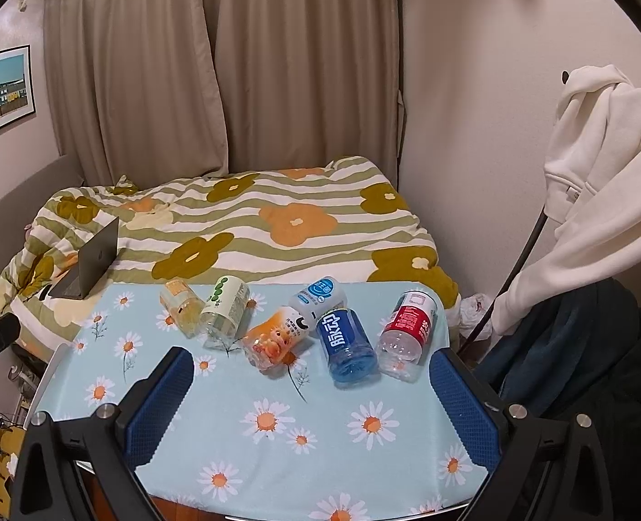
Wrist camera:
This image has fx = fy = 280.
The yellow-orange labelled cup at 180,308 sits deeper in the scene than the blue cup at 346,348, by 58 mm.
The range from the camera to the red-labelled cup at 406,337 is 350 mm.
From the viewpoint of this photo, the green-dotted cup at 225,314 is 388 mm away.
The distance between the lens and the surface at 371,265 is 689 mm.
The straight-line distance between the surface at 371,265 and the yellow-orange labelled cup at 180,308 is 458 mm.
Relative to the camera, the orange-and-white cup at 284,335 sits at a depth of 368 mm.
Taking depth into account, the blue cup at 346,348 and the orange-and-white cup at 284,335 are 87 mm apart.
